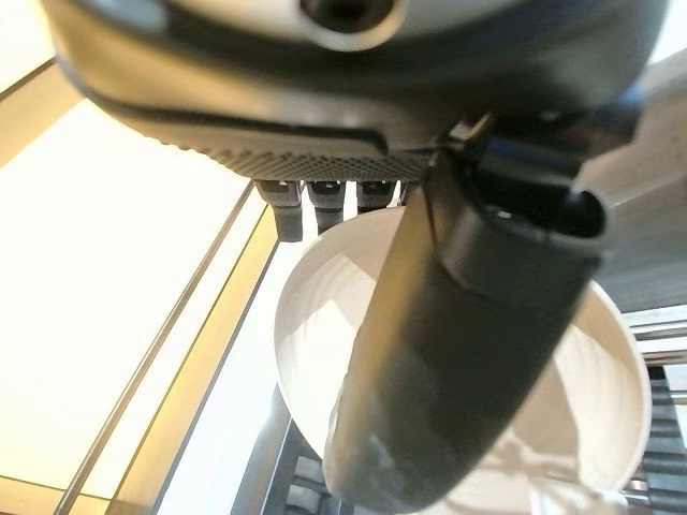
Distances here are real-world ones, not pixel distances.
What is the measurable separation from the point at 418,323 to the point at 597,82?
4.7cm

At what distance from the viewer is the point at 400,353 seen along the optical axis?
2.69 inches

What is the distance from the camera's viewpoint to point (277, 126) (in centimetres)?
5.6

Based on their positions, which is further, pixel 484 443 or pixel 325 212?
pixel 325 212

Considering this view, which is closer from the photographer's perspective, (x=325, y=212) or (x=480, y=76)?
(x=480, y=76)

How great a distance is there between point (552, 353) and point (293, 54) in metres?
0.07

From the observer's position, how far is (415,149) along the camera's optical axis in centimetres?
6.4

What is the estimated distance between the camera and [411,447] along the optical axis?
0.264 ft

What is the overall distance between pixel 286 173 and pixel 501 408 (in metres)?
0.07

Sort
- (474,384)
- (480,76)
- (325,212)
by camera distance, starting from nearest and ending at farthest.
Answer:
(480,76) < (474,384) < (325,212)

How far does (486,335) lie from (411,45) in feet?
0.16

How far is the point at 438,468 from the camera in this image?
0.08 meters

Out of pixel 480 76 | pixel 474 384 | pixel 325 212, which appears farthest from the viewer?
pixel 325 212

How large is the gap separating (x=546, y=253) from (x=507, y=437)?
0.605 feet

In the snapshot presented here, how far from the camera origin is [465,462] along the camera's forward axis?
0.08 meters

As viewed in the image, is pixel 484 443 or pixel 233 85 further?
pixel 484 443

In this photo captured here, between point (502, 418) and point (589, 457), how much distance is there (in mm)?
139

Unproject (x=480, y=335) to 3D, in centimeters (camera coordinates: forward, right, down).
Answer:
(6.0, 2.2, 1.2)

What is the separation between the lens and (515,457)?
0.19m

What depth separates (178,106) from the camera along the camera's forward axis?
52 millimetres

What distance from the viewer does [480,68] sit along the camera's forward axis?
45mm

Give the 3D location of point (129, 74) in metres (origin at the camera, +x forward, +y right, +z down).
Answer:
(0.046, -0.032, -0.028)

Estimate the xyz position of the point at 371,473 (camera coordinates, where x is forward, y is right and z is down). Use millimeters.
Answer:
(92, 4, 57)
